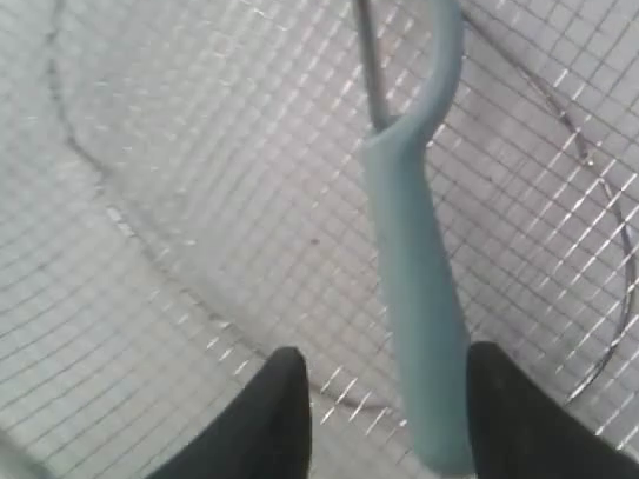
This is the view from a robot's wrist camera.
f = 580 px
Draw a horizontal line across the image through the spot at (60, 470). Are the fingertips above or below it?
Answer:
Above.
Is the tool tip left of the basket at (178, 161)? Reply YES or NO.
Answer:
NO.
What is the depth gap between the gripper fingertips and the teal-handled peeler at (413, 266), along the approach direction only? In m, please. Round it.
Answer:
0.04
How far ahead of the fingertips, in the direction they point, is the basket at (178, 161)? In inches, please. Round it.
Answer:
4
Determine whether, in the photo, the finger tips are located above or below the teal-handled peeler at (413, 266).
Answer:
Below.
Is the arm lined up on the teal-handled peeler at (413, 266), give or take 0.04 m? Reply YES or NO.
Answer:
YES.
